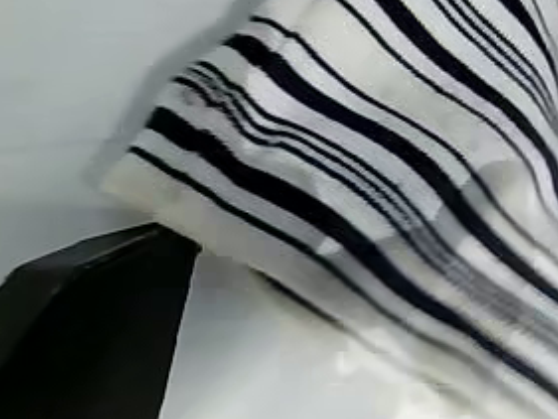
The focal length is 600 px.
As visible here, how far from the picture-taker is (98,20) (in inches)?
4.16

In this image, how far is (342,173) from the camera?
4.19 inches

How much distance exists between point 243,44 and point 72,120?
0.03 meters

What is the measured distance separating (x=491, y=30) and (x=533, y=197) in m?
0.04

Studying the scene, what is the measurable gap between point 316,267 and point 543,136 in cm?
5.9

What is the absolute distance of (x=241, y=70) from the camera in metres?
0.10

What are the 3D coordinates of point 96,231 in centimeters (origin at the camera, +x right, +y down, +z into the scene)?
(-2.8, 0.3, 10.3)

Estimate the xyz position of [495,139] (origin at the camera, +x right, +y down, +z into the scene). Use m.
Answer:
(0.044, -0.014, 0.119)

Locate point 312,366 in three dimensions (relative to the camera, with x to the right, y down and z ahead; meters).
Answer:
(0.007, 0.030, 0.117)

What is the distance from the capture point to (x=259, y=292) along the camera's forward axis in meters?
0.11

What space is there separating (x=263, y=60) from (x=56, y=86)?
32mm

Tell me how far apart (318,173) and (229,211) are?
16mm

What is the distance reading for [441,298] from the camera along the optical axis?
118mm

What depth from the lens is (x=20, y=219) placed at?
0.10 m

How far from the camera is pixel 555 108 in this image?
0.417ft

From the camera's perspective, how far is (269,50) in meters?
0.10

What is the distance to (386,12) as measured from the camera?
110 mm

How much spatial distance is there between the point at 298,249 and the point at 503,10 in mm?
67
